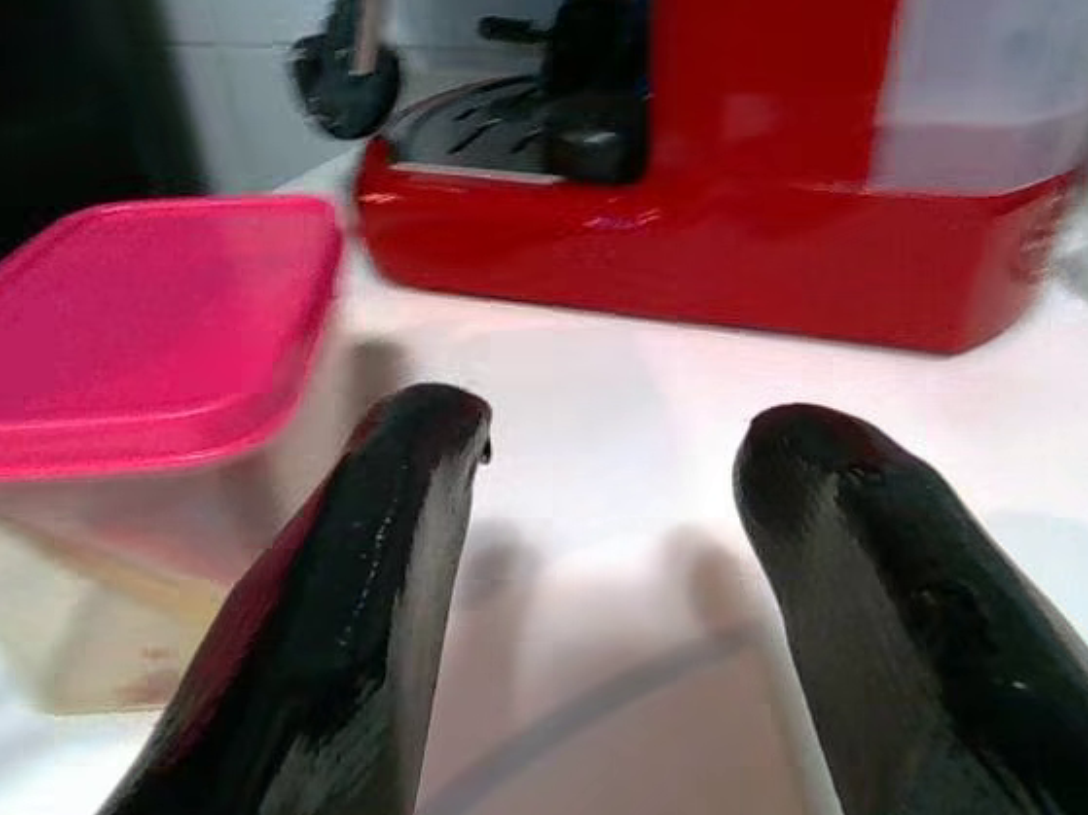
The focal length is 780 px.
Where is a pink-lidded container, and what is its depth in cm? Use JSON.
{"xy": [139, 386], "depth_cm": 12.1}
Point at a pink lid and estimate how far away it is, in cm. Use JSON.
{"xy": [145, 337], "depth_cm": 13.2}
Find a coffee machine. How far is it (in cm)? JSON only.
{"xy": [818, 137], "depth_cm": 23.1}
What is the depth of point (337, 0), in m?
0.317
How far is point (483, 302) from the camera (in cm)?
29.7
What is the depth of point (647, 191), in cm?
25.8
